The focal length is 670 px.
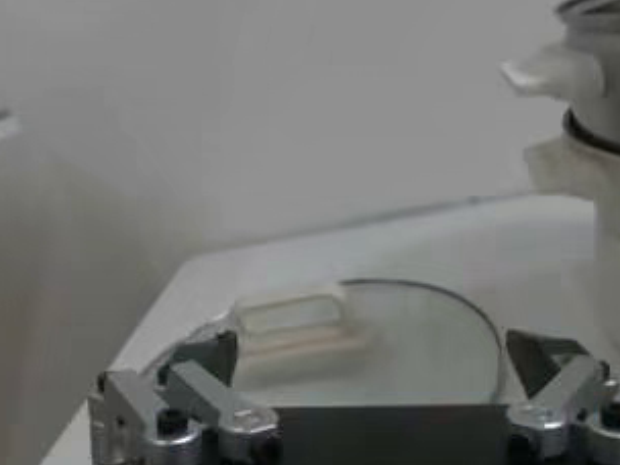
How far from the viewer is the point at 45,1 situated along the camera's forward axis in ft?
2.385

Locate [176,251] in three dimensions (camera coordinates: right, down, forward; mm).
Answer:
(-159, 22, 813)

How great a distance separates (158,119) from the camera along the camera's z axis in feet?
2.491

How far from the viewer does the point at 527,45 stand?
2.232 feet

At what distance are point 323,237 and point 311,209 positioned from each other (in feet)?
0.131

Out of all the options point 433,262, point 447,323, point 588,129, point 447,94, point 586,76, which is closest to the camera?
point 586,76

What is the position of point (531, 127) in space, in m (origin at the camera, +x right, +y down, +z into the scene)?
(0.240, -0.114, 0.709)

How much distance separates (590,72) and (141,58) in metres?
0.529

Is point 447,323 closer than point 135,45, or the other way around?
point 447,323

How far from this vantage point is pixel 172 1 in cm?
71.0

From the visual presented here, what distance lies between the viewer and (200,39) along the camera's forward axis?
721 millimetres

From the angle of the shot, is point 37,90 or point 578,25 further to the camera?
point 37,90

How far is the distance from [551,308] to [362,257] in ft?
0.710

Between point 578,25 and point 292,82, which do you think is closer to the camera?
point 578,25

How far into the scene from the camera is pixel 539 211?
0.677 m

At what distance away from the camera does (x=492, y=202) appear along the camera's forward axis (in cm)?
72.5

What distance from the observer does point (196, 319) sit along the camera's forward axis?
634mm

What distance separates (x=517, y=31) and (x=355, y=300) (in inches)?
13.11

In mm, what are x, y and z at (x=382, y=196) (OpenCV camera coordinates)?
(83, -41, 758)

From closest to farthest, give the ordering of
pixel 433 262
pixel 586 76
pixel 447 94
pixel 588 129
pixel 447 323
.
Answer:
pixel 586 76 → pixel 588 129 → pixel 447 323 → pixel 433 262 → pixel 447 94

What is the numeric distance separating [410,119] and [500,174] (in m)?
0.117

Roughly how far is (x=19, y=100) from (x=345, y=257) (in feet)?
1.375

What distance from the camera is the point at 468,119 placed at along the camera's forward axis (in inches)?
28.16
